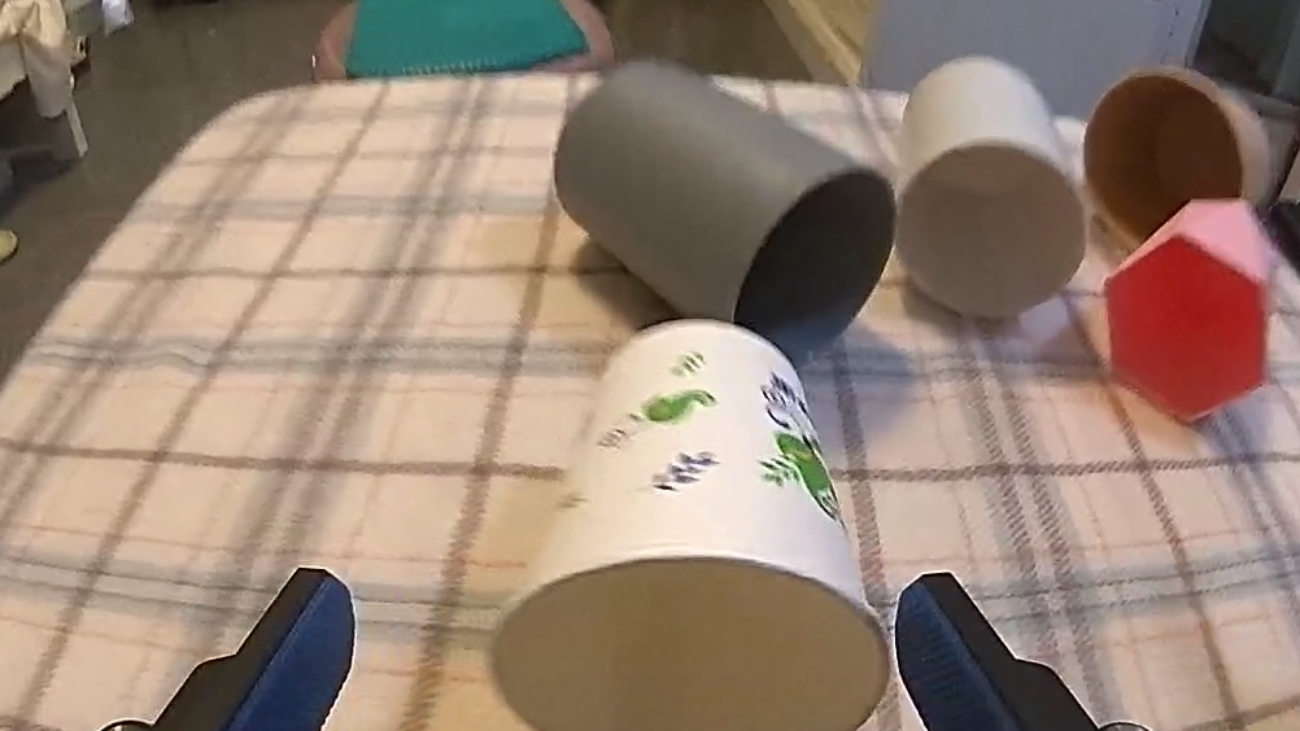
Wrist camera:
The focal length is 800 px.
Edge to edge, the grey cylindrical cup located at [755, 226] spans 0.066 metres.
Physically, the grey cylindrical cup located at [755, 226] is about 0.116 metres in length.
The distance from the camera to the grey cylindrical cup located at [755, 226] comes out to 0.207 metres.
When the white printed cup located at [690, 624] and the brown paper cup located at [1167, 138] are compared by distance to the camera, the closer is the white printed cup.
